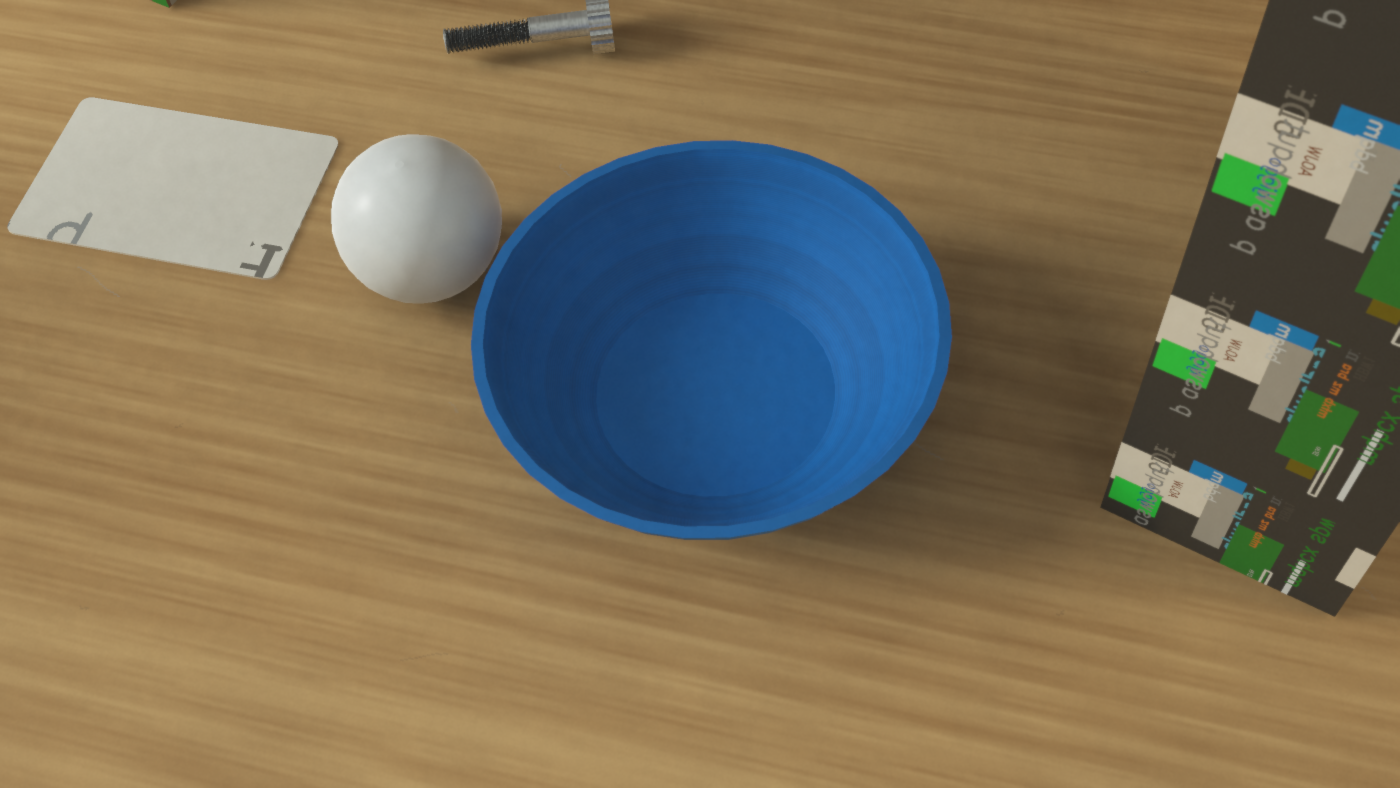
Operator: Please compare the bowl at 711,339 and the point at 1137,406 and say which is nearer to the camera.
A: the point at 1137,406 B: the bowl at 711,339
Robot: A
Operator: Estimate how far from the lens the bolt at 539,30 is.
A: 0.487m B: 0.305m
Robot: A
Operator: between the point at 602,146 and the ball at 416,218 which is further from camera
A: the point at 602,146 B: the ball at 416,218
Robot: A
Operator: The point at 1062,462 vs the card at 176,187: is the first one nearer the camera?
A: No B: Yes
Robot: B
